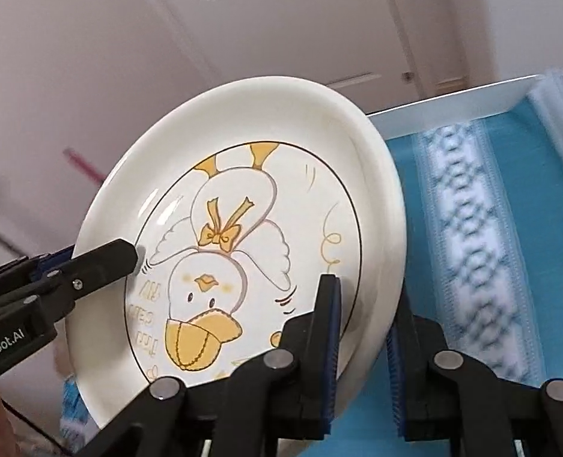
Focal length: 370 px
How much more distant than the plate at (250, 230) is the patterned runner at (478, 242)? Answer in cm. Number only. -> 12.3
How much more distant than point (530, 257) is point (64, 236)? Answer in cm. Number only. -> 68.5
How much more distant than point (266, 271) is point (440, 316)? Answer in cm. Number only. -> 12.3
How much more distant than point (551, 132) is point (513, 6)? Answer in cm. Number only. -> 4.9
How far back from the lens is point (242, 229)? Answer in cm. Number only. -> 16.7
